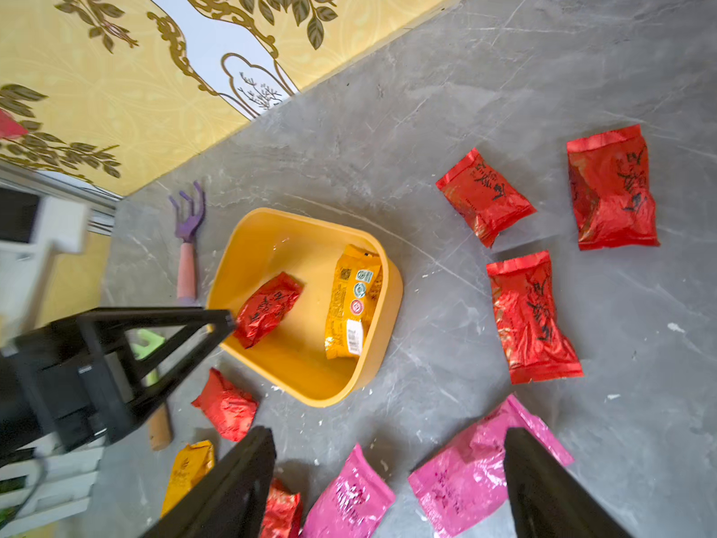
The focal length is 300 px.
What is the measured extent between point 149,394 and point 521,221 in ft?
1.069

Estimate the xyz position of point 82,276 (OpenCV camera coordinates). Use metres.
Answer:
(-0.610, 0.015, 0.726)

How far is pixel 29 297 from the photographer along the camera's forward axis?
191 millimetres

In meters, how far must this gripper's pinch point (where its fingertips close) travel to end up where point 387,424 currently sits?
0.241

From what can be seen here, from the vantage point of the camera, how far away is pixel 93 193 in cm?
76.8

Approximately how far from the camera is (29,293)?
0.191m

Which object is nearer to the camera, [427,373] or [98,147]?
[427,373]

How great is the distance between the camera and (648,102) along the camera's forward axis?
10.18 inches

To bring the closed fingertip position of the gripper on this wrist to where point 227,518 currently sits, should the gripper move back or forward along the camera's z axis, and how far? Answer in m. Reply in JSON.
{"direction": "back", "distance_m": 0.020}

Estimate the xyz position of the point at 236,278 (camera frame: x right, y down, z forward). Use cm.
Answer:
(-16.2, 1.2, 42.4)

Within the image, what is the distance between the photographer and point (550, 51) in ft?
1.043

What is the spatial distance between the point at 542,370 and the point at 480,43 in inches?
14.35

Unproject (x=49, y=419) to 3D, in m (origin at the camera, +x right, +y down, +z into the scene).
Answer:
(-0.165, 0.075, 0.177)

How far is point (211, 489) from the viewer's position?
7.1 centimetres

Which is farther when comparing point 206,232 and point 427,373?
point 206,232

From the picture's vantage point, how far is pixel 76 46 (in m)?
0.475

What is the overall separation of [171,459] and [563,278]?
0.566 metres

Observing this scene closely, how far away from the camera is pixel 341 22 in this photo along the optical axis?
45.4 cm

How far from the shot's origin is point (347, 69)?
0.479 meters

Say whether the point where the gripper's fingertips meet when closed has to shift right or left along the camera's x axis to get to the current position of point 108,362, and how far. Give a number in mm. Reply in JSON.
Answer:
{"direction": "left", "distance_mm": 144}

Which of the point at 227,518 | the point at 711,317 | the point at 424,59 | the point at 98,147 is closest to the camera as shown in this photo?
the point at 227,518

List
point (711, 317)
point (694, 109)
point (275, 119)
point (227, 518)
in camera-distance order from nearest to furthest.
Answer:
1. point (227, 518)
2. point (711, 317)
3. point (694, 109)
4. point (275, 119)

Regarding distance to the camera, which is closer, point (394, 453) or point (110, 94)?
point (394, 453)

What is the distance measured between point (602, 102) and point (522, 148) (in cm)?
8.0

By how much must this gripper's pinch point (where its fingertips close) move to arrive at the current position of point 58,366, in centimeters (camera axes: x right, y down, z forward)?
(-17.1, -0.1, 8.5)

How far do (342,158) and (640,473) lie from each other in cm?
43.5

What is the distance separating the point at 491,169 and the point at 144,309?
302 mm
